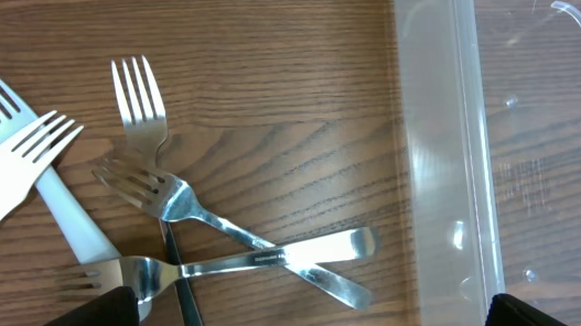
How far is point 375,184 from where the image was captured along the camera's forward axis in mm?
229

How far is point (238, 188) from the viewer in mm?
222

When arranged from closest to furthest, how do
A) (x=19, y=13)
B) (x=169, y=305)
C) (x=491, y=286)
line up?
(x=491, y=286) < (x=169, y=305) < (x=19, y=13)

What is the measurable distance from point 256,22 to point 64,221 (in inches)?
6.48

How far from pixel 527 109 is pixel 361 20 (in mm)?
134

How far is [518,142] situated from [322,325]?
0.599 ft

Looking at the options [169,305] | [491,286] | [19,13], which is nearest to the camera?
[491,286]

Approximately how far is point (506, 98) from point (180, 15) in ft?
0.748

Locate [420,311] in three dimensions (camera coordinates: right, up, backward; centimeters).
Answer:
(8.3, -9.4, -21.8)

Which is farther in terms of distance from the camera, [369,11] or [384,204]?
[369,11]

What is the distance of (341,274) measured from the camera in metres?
0.218

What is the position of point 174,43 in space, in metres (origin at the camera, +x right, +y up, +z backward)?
(-0.072, 0.075, -0.233)

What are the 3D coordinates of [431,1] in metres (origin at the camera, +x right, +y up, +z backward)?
(0.071, 0.081, -0.178)

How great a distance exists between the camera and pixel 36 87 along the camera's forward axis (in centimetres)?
22.3

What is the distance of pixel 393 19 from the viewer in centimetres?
24.7

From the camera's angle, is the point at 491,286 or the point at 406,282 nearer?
the point at 491,286

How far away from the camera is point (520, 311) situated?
0.252 feet

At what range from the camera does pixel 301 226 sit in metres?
0.221

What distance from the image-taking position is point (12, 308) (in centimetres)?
20.3

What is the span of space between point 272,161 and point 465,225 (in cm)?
12.0

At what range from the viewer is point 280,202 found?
22.3 centimetres

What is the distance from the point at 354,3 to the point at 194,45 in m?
0.111

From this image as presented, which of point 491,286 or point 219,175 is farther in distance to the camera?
point 219,175
